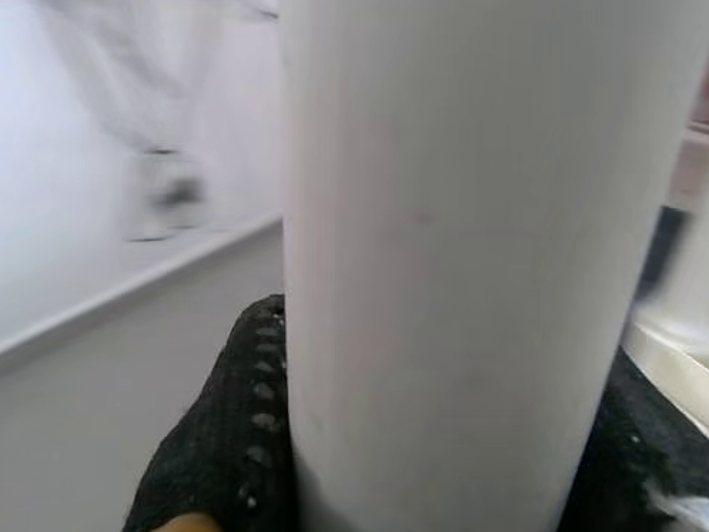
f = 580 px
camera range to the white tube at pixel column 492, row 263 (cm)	5
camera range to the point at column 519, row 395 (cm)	5
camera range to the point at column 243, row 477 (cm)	6
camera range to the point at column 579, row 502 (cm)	6
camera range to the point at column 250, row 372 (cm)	7
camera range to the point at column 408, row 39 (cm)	5
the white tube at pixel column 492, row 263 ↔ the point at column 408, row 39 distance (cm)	2
